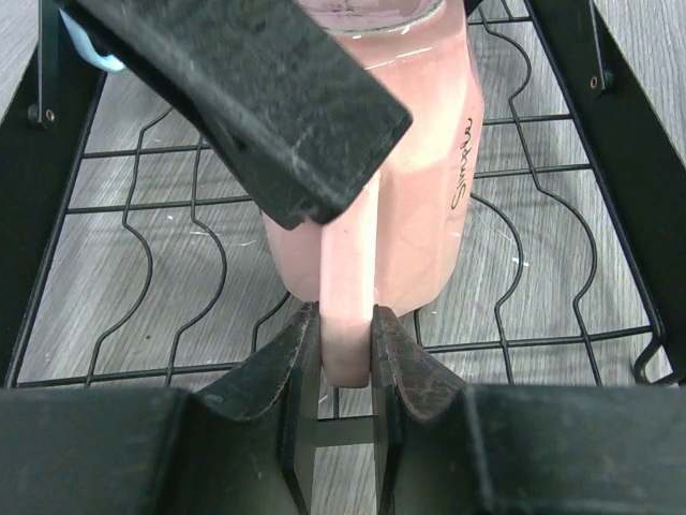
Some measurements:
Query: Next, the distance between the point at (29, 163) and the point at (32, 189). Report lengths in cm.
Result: 1.2
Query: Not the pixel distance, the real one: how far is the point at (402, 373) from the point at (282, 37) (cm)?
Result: 6.1
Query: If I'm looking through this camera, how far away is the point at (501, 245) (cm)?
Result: 24.4
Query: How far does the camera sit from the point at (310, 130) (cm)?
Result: 6.5
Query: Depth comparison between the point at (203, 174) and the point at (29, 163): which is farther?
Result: point at (203, 174)
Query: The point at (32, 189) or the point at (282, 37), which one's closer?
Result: point at (282, 37)
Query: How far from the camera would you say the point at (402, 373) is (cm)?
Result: 8.8
